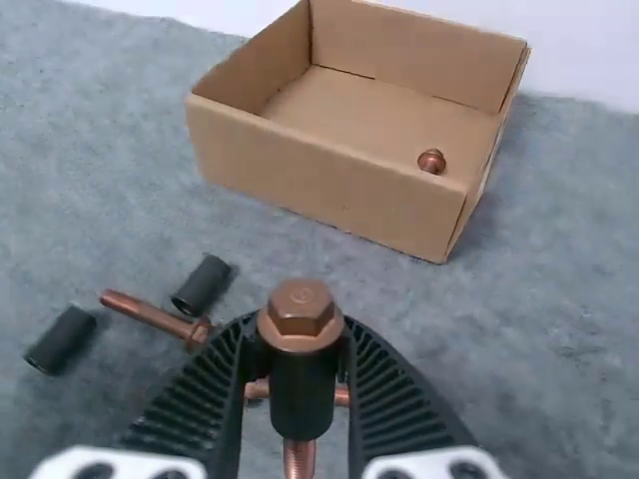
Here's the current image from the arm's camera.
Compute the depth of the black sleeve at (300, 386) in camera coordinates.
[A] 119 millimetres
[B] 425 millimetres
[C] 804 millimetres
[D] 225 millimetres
A
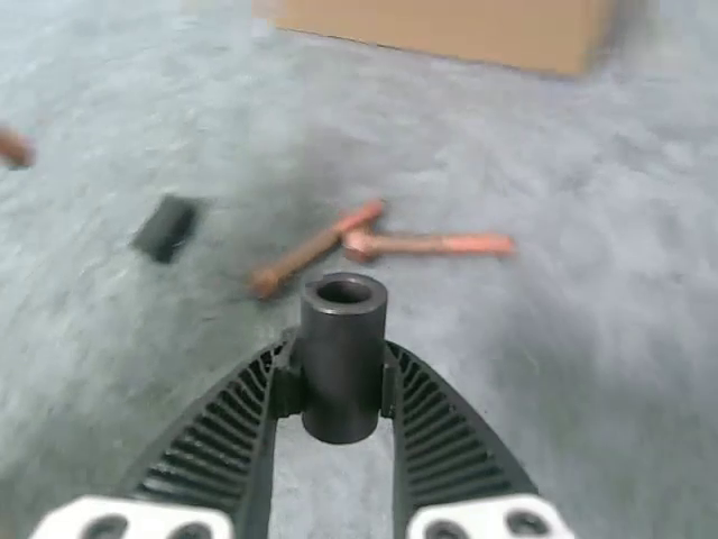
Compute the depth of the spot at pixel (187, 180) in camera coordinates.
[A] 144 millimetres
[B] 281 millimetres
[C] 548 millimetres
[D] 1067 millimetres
B
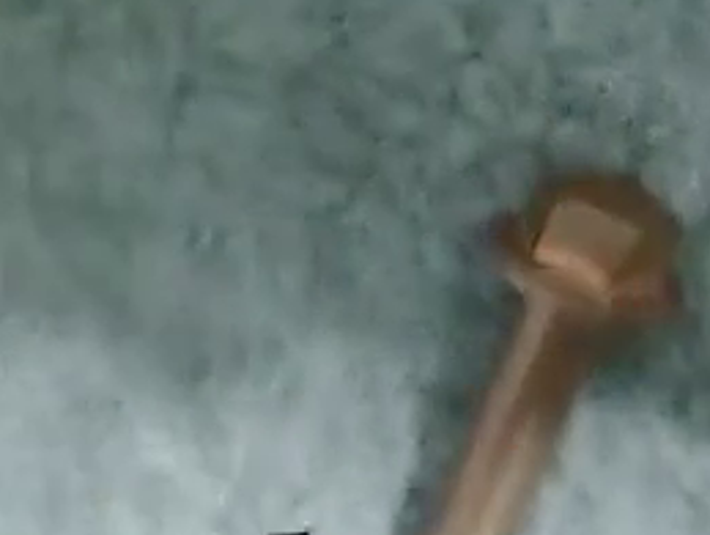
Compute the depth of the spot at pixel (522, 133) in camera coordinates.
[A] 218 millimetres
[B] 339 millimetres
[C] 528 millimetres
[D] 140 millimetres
D
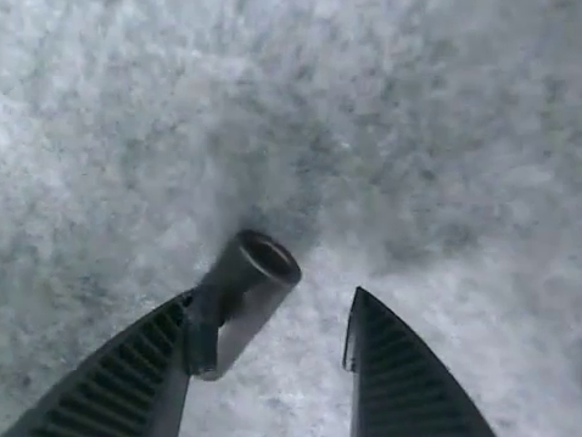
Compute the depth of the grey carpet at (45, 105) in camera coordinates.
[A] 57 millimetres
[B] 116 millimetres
B
